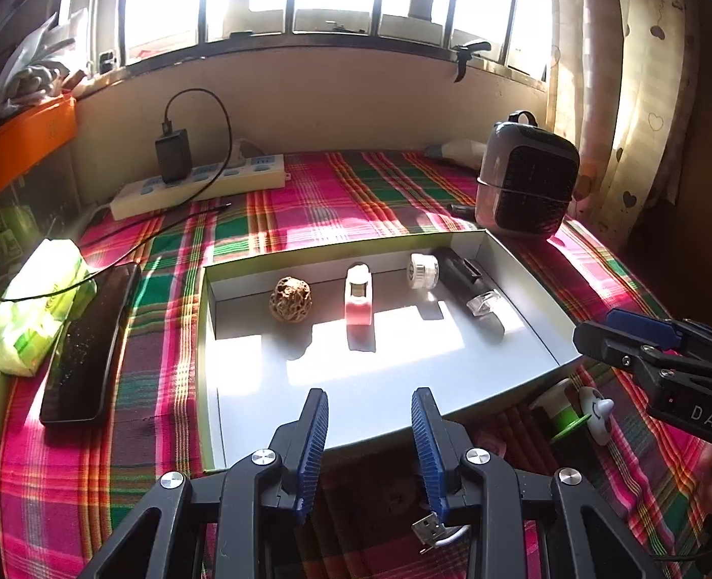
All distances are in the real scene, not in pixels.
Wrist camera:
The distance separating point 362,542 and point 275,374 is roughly 11.1 centimeters.
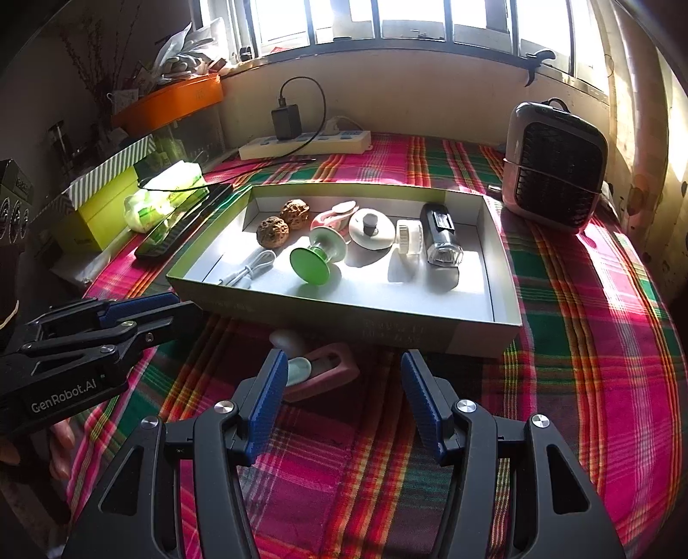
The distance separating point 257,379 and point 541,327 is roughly 18.5 centimeters.
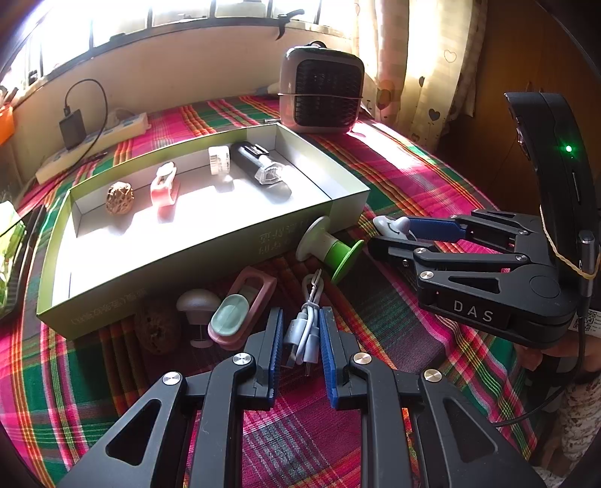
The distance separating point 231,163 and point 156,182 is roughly 8.6 centimeters.
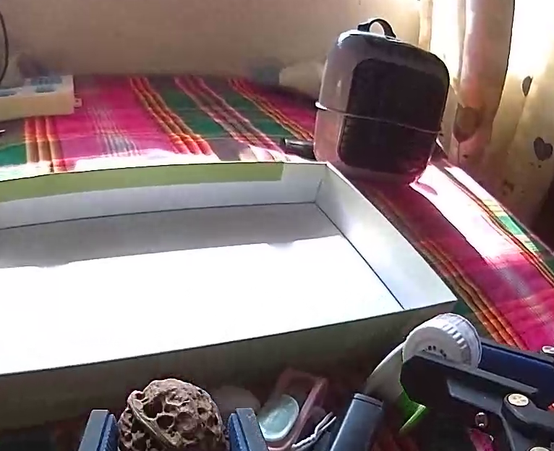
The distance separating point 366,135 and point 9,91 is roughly 34.8 centimeters.
